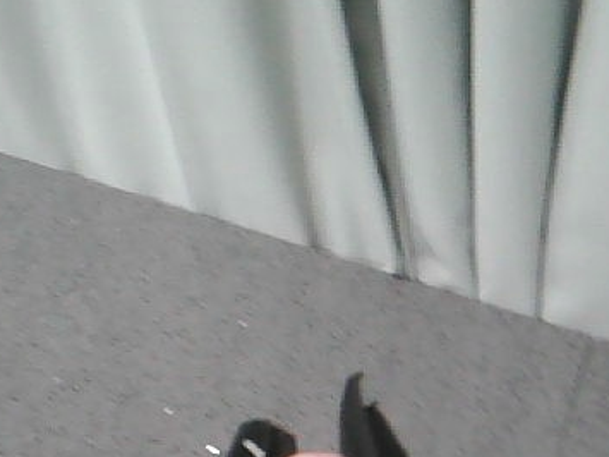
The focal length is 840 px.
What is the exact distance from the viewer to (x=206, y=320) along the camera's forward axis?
656 millimetres

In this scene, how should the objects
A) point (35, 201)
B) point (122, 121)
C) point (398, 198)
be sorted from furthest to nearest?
point (35, 201) → point (122, 121) → point (398, 198)

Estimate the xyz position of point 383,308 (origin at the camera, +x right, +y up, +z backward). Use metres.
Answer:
(0.062, -0.063, -0.662)

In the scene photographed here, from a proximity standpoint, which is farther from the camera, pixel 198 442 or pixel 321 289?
pixel 321 289

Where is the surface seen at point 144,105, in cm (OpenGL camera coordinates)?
(-13.2, 10.1, -70.0)

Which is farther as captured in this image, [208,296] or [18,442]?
[208,296]

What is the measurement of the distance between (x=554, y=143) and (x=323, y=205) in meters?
0.193

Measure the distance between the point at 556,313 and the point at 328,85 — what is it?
24.4cm

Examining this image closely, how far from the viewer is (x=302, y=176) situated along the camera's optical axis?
0.675 meters

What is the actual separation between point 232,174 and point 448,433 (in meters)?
0.277

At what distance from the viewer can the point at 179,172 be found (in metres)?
0.734

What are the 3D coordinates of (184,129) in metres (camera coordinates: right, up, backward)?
(-0.099, 0.081, -0.696)

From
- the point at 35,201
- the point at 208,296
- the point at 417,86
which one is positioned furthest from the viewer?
the point at 35,201

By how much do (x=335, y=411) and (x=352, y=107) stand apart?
0.691 ft

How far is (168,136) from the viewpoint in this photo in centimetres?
71.0

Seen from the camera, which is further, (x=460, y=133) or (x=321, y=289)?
(x=321, y=289)

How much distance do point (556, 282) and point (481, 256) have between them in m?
0.057

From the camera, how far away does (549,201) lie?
0.587m

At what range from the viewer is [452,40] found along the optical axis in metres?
0.539

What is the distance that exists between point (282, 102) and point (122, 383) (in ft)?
0.776

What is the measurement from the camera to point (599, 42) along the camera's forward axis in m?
0.493

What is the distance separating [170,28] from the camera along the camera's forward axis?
24.81 inches

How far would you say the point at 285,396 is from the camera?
1.956ft
